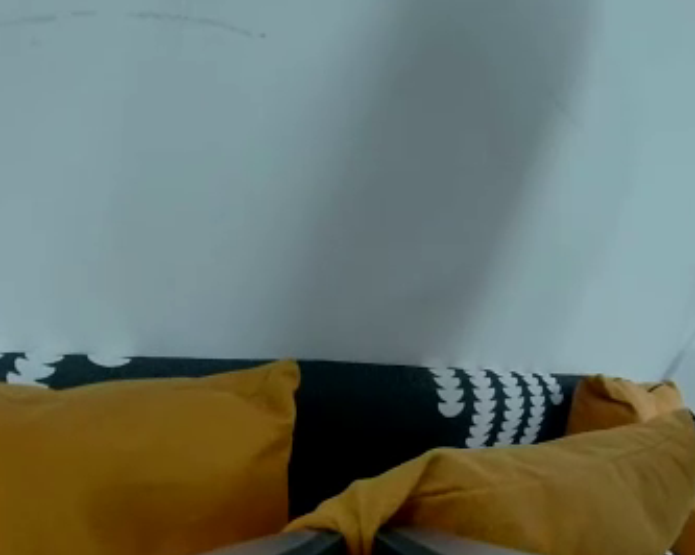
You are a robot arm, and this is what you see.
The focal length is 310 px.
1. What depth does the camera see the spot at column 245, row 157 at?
26.0 cm.
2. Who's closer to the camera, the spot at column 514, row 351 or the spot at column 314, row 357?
The spot at column 314, row 357.
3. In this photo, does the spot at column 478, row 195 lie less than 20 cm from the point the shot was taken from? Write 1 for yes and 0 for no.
0
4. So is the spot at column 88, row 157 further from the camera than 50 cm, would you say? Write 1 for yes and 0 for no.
0
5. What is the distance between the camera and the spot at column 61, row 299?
23.4 cm.
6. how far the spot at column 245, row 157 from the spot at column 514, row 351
45.5 cm.
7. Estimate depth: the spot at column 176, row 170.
24.4 cm.
